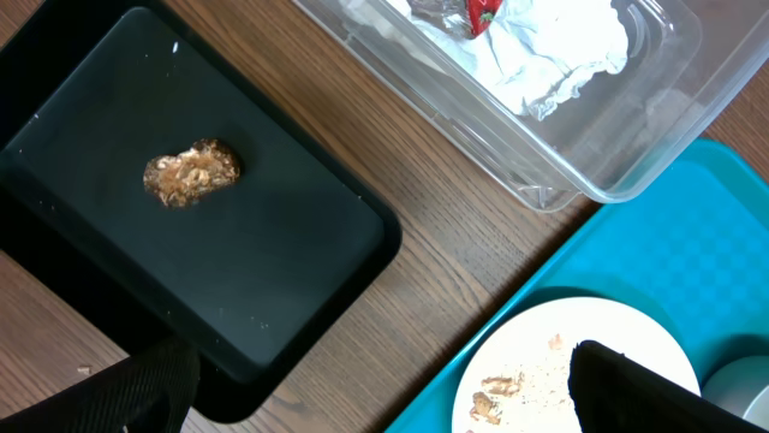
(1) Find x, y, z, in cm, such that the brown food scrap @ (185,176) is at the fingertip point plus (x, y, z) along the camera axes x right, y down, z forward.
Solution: (-14.0, -6.3, 17.7)
